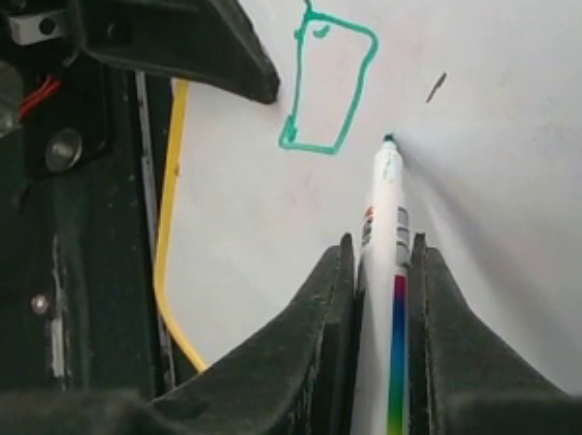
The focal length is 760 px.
Give me the range from the camera to the single teal box-like letter at (331, 87).
It's roughly 0.214 metres from the lens.

Camera-to-white marker at (385, 258) range?
Approximately 0.140 metres.

So is the spot at (321, 155) further from the camera than 0.1 metres, would you say? (Y/N)
Y

The spot at (546, 2) or the spot at (2, 376): which one is farther away from the camera?
The spot at (2, 376) is further away.

